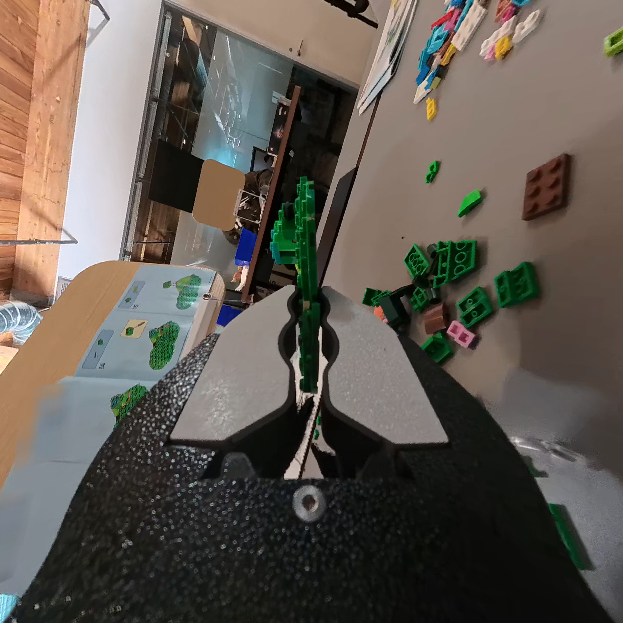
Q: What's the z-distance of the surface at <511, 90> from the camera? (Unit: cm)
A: Somewhere near 16.4 centimeters.
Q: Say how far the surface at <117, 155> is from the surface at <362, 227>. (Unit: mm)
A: I'd say 4081 millimeters.
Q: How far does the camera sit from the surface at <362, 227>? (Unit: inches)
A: About 13.5 inches from the camera.
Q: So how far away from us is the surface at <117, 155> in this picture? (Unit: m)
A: I'd say 3.210 meters.
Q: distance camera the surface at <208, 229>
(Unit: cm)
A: It's about 357.2 centimeters away.
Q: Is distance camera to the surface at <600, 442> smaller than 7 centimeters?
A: No.
